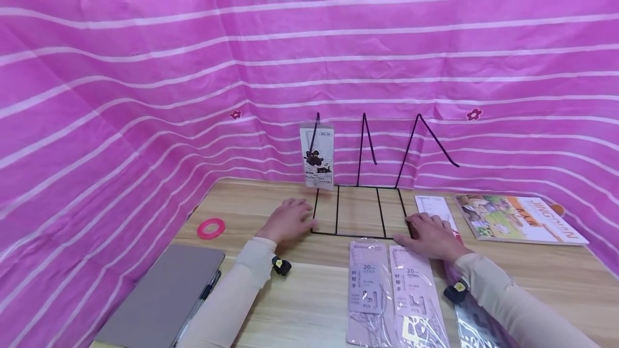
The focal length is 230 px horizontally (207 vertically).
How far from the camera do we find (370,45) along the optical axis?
463 millimetres

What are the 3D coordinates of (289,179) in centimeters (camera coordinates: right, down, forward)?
(-7.8, 2.0, 73.6)

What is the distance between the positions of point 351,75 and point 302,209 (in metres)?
0.366

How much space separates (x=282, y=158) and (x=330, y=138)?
0.215 metres

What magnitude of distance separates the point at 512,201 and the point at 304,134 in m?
0.623

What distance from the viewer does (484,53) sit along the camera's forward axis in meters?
0.444

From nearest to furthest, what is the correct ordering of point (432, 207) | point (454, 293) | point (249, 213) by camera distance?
point (454, 293)
point (432, 207)
point (249, 213)

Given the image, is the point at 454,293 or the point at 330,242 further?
the point at 330,242

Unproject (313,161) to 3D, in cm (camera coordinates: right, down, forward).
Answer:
(0.2, -3.6, 58.0)

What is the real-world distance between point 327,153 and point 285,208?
0.598 ft

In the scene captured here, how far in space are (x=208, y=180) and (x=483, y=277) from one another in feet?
2.374

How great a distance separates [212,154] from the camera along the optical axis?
64.0cm

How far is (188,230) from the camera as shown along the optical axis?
1.935ft

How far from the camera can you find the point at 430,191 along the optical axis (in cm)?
69.2

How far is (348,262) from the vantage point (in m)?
0.511

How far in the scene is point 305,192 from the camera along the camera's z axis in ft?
2.353

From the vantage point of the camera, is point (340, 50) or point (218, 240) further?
point (218, 240)

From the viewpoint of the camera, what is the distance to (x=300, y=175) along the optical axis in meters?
0.723

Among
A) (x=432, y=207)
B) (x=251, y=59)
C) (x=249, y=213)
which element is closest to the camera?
(x=251, y=59)

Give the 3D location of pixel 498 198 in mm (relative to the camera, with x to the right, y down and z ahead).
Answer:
(537, 77, 651)

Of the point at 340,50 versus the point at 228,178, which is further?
the point at 228,178

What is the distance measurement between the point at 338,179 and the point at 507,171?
48.4cm

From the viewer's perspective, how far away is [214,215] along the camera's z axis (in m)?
0.712
